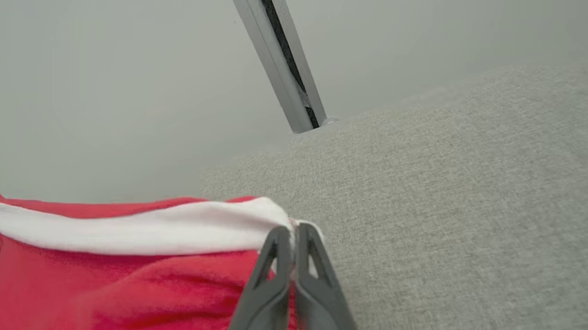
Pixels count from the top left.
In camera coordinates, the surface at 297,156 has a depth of 265 mm.
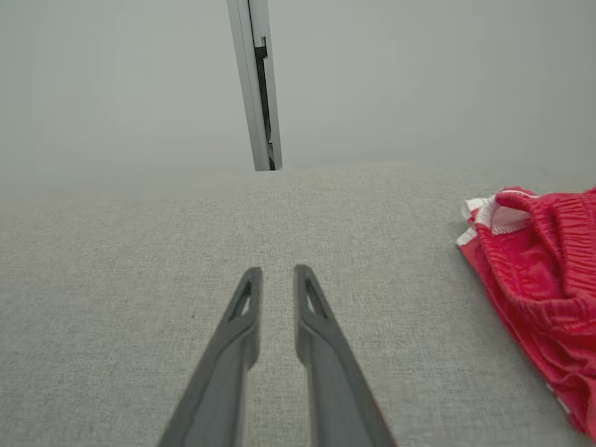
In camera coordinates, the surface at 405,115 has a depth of 659 mm.
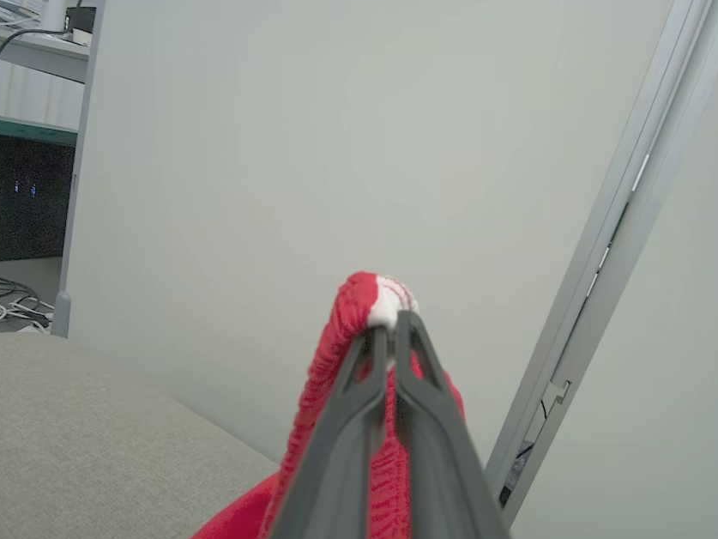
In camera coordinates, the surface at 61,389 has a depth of 467 mm.
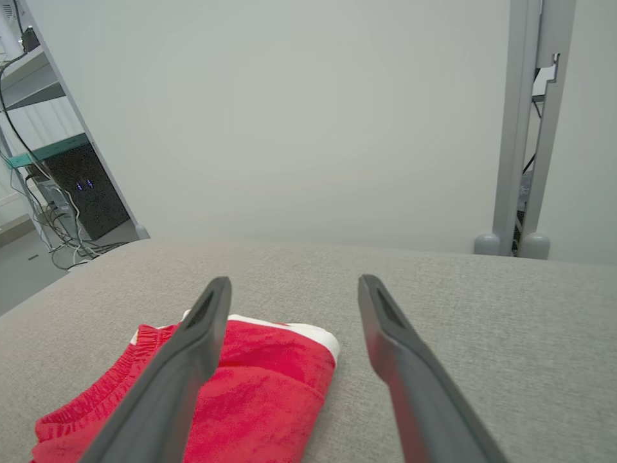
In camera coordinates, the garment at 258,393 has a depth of 162 mm.
